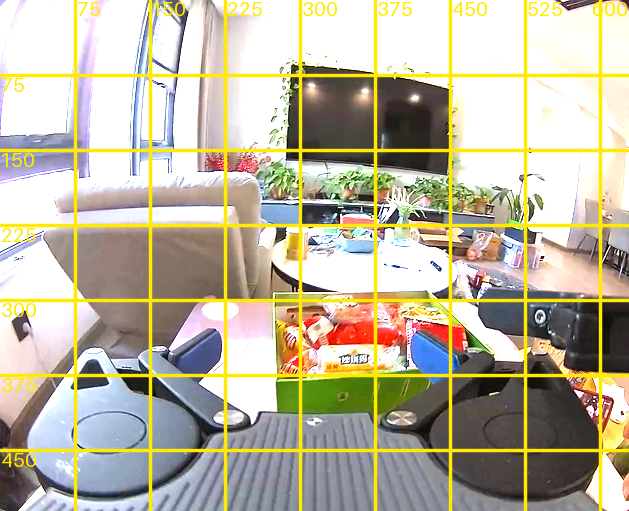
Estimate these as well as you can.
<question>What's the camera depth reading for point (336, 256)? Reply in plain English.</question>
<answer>The camera sees point (336, 256) at a depth of 1.17 m.</answer>
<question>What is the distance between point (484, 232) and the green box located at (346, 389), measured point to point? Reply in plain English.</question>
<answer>Straight-line distance, point (484, 232) to the green box located at (346, 389): 2.78 m.</answer>
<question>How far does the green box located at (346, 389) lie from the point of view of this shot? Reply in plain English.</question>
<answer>Relative to the camera, the green box located at (346, 389) sits at a depth of 0.29 m.</answer>
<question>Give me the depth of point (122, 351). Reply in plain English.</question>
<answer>Looking through the camera, point (122, 351) is about 0.84 m away.</answer>
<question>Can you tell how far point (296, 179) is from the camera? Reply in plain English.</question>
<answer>Point (296, 179) sits 2.58 m from the camera.</answer>
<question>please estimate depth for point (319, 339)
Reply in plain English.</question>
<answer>Seen from the camera, point (319, 339) lies at a depth of 0.37 m.</answer>
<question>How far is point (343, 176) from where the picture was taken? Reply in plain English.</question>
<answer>The depth of point (343, 176) is 2.50 m.</answer>
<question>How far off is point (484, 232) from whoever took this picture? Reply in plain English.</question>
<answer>In this image, the depth of point (484, 232) is roughly 2.51 m.</answer>
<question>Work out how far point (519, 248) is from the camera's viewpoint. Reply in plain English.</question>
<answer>The distance from the camera to point (519, 248) is 2.30 m.</answer>
